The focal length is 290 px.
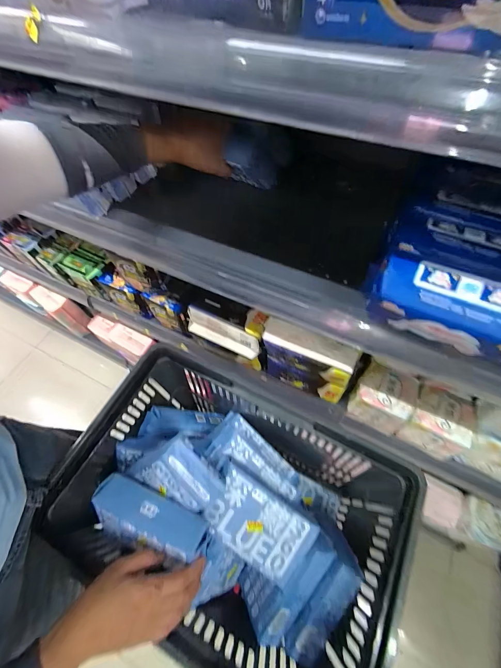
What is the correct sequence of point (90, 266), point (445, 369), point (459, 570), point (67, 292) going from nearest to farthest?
point (445, 369)
point (90, 266)
point (67, 292)
point (459, 570)

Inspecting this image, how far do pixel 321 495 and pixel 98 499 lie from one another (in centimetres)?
38.9

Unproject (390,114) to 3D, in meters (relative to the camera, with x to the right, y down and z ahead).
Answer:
(0.084, -0.133, 0.174)

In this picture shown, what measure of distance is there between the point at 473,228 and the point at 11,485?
56.3 centimetres

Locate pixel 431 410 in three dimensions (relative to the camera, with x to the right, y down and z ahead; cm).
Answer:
(32.6, 13.8, 52.2)

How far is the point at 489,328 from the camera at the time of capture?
0.250m

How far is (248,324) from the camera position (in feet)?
1.923

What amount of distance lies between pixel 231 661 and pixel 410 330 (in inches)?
16.87

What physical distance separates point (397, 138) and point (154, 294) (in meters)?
0.582

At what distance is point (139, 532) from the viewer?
0.357 metres

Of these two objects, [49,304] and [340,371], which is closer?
[340,371]

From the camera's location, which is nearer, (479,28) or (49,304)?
(479,28)

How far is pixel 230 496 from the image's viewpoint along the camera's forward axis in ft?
1.283

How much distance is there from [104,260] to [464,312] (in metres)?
0.780

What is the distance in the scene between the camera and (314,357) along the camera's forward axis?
0.497 meters

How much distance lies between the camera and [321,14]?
0.166 m

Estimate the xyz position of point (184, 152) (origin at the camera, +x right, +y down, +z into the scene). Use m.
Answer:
(-0.088, -0.243, 0.386)

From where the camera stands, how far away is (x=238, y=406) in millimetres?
565

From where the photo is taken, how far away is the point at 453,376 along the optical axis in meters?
0.339

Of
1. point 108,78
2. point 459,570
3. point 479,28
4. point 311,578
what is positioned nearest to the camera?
point 479,28

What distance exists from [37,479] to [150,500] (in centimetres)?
15.5

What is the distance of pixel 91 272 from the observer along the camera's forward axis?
2.394ft

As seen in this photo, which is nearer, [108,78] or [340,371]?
[108,78]
